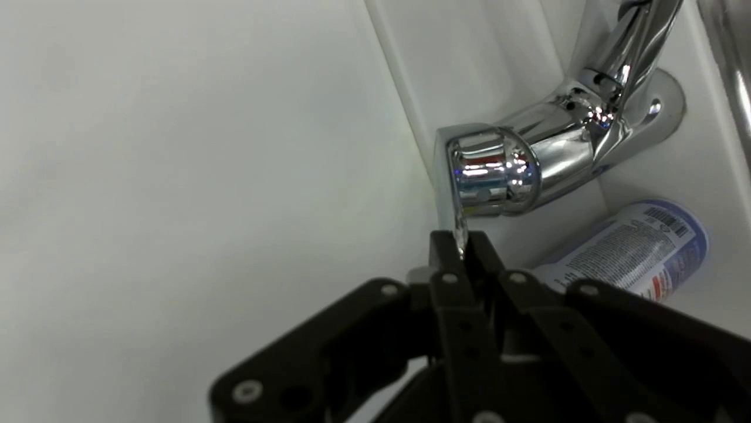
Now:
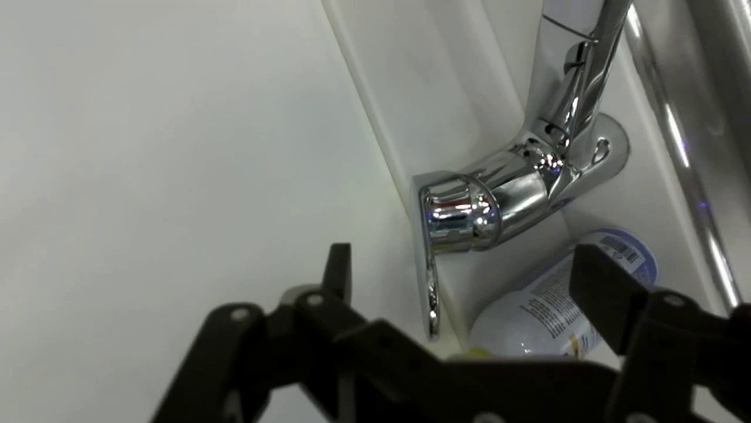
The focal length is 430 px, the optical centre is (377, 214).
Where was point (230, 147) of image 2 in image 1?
[232, 90]
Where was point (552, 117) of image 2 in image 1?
[602, 66]
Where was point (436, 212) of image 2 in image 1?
[465, 170]
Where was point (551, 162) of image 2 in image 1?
[600, 115]
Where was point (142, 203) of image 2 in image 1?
[132, 148]
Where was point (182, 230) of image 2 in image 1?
[177, 181]
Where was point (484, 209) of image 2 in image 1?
[520, 168]
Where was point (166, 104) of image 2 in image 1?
[160, 36]
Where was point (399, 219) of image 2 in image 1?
[420, 181]
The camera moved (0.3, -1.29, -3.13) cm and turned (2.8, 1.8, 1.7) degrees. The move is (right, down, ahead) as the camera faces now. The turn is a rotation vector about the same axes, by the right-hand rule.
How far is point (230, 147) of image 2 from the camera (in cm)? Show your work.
Match in image 1: (232, 90)
Lens distortion: small
With the camera's turn undone = (232, 90) rotated by (-2.8, -1.8, -1.7) degrees = (215, 116)
Parallax in y = 116 - 147 = -31 px
Pixels from centre = 116 - 214 = -98 px
Depth = (focal length * move down - pixels from centre * move ahead) / parallax = (430 * (-1.29) - (-98) * (-3.13)) / (-31) = (-554.7 - 306.74) / (-31) = -861.44 / (-31) = 27.8 cm
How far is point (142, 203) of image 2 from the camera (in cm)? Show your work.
Match in image 1: (132, 148)
Lens distortion: small
With the camera's turn undone = (132, 148) rotated by (-2.8, -1.8, -1.7) degrees = (114, 176)
Parallax in x = 114 - 142 = -28 px
Pixels from centre = 114 - 377 = -263 px
Depth = (focal length * move right - pixels from centre * move ahead) / parallax = (430 * 0.3 - (-263) * (-3.13)) / (-28) = (129 - 823.19) / (-28) = -694.19 / (-28) = 24.8 cm
